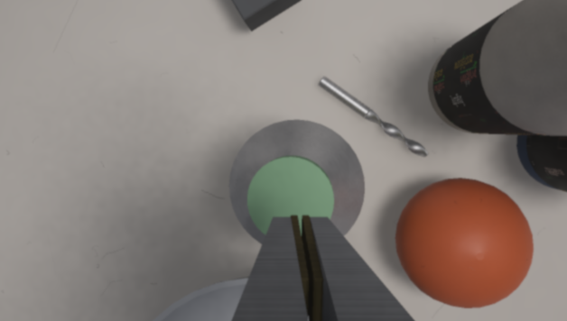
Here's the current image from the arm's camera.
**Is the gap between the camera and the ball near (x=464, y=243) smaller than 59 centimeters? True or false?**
True

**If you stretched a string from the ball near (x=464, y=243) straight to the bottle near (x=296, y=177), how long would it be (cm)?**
11.2

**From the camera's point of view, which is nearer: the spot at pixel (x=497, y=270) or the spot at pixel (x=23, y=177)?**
spot at pixel (x=497, y=270)

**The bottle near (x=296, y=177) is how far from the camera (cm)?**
18.7

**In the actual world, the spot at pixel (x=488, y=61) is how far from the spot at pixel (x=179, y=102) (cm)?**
18.9

